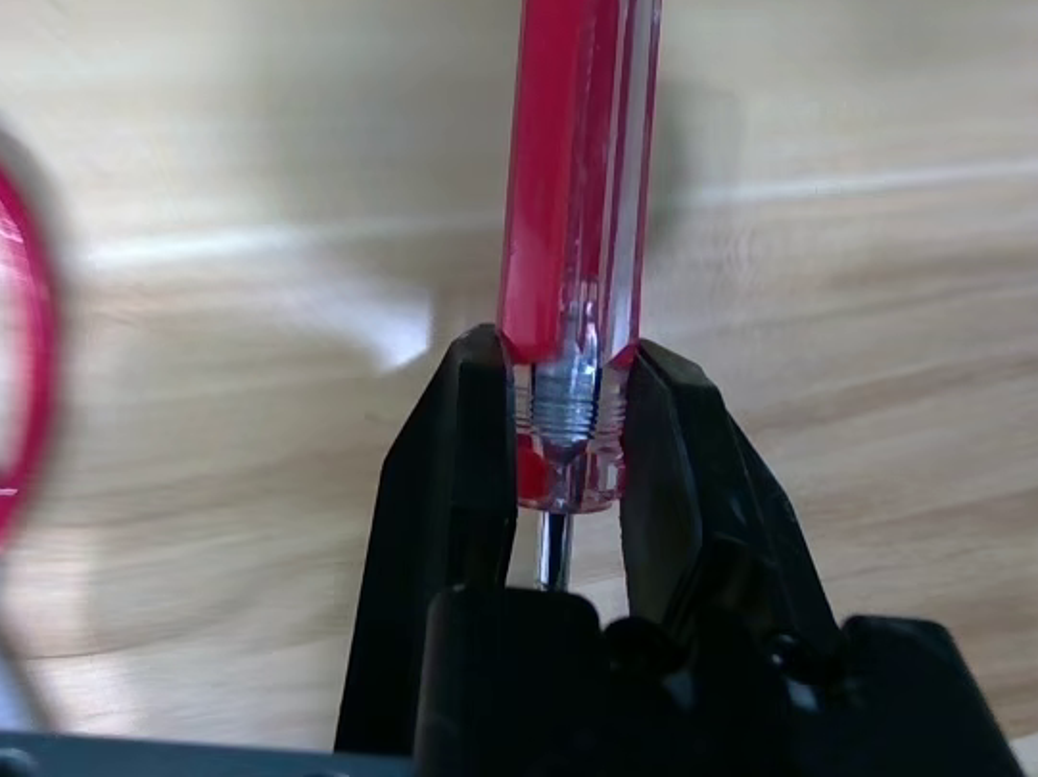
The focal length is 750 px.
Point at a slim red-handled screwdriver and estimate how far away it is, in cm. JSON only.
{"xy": [580, 183], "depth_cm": 11.6}
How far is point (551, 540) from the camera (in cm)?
12.1
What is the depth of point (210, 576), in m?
0.14
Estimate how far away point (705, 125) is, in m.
0.17
